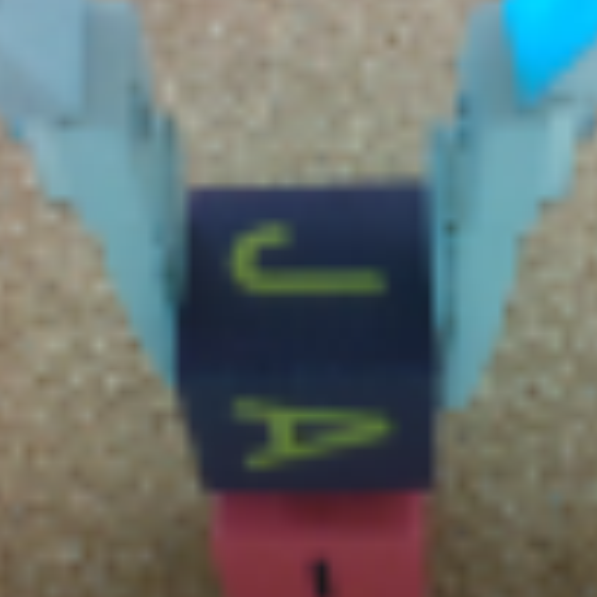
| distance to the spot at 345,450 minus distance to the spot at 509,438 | -5.0 centimeters |
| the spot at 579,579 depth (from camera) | 21.9 centimeters |
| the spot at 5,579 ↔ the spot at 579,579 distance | 10.5 centimeters |
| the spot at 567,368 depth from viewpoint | 24.5 centimeters |
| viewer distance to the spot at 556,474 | 23.1 centimeters |
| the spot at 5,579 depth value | 22.9 centimeters |
